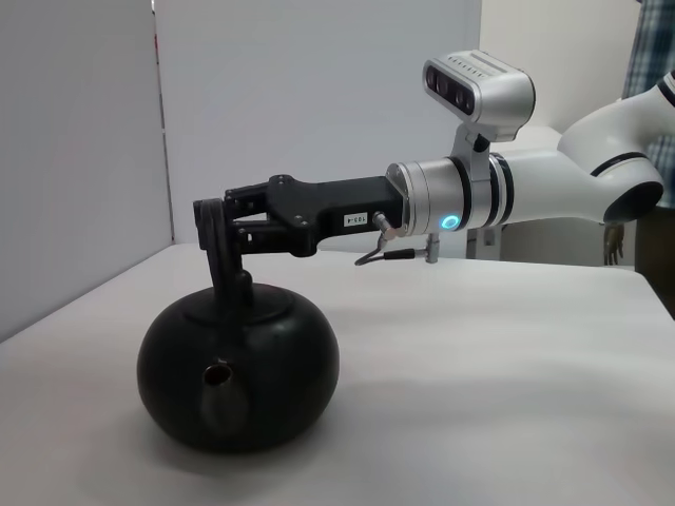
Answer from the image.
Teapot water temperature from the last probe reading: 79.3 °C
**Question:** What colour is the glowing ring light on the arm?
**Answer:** The ring light is light blue.

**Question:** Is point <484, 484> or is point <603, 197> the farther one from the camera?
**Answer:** point <603, 197>

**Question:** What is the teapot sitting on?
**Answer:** the white table

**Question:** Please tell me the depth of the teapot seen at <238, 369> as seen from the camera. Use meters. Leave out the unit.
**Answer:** 0.381

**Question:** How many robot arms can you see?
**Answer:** There is one robot arm.

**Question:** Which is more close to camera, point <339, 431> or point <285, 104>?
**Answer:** point <339, 431>

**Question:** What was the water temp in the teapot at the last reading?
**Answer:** 79.3 °C

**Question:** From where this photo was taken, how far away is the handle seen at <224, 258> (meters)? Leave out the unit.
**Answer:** 0.402

